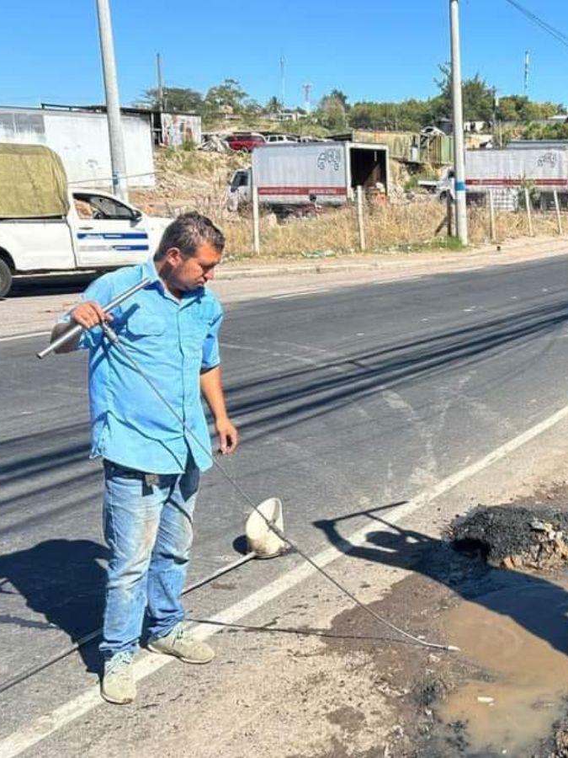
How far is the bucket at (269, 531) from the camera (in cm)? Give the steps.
Opposite edges: (268, 498), (268, 558)
Actual size ≈ 31.9 cm
Size in pixels = 558 − 498 = 60 px
Focal length ≈ 900 px
Depth = focal length × actual size ÷ size in pixels = 900 × 31.9 ÷ 60 = 478.5 cm
